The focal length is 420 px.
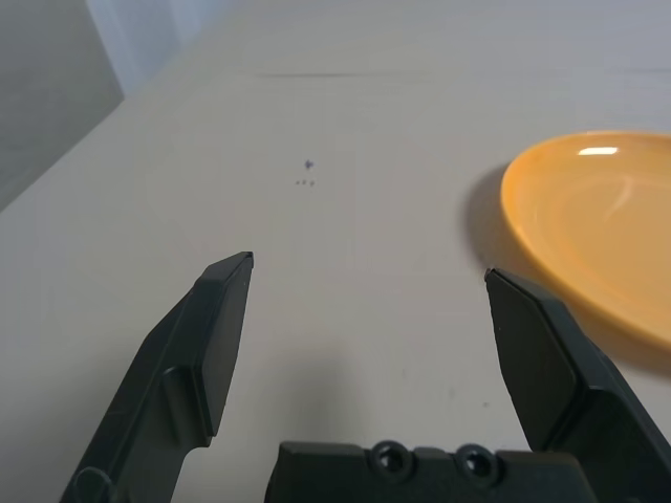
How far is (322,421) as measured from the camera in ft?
0.65

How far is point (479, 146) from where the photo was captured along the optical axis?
35.2cm

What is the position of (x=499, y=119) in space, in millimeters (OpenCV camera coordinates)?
(152, -123, 378)

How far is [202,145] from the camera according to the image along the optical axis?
390mm

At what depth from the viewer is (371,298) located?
25.0 cm

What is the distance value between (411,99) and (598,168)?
0.625 ft

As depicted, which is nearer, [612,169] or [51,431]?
[51,431]

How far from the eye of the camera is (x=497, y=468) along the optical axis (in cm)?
5.9

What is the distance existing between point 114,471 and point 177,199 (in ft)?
0.98

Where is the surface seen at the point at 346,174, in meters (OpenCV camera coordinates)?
(0.010, -0.065, 0.339)

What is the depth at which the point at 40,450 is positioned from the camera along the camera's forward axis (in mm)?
198

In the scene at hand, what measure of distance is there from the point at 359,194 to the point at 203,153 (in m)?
0.16

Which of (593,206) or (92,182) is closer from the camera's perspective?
(593,206)

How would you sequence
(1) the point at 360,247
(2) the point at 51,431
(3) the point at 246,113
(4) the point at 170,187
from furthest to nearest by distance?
(3) the point at 246,113 → (4) the point at 170,187 → (1) the point at 360,247 → (2) the point at 51,431

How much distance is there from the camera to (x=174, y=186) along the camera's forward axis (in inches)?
13.65

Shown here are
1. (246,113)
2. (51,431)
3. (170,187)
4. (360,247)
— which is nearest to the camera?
(51,431)

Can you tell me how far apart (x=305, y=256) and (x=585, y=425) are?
0.693 ft

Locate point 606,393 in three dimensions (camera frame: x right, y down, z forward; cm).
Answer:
(5.0, 2.6, 7.6)

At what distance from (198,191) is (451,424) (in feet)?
0.85

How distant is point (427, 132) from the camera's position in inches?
14.71

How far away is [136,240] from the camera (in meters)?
0.30

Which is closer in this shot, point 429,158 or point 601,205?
point 601,205

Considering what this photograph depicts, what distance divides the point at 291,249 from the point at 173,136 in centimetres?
21.2
